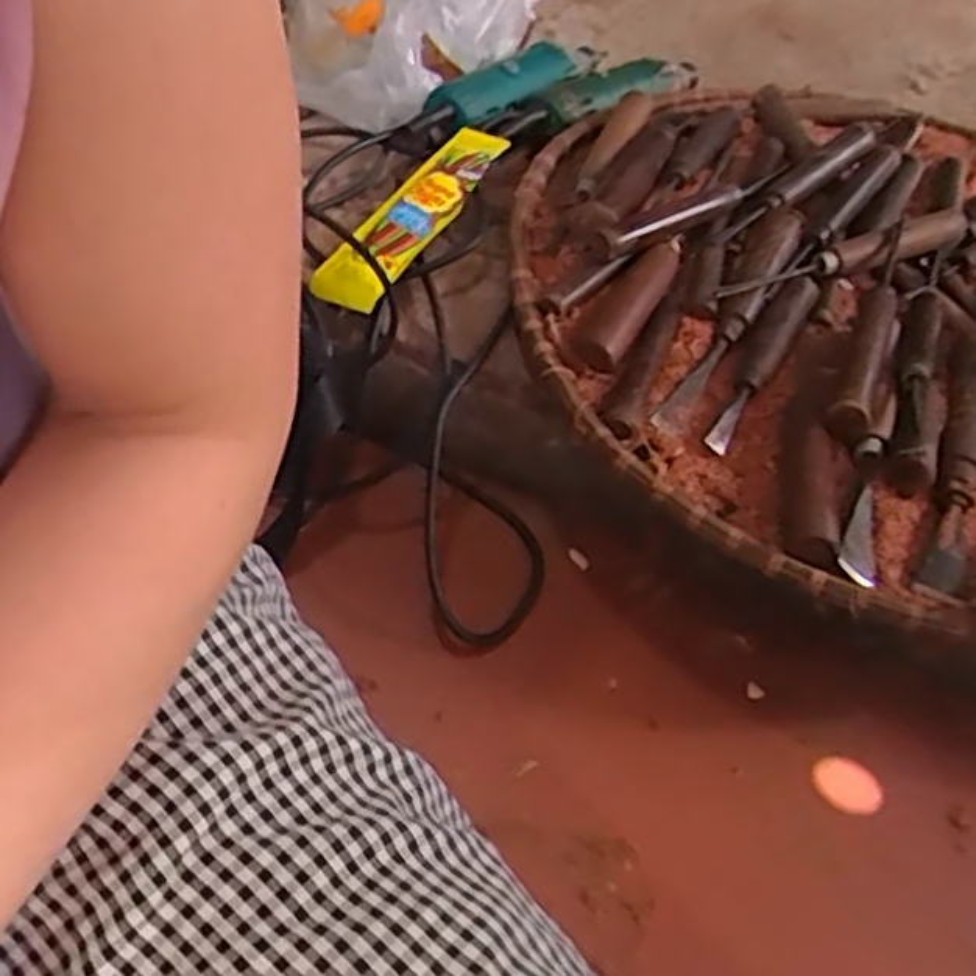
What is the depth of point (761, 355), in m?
0.575
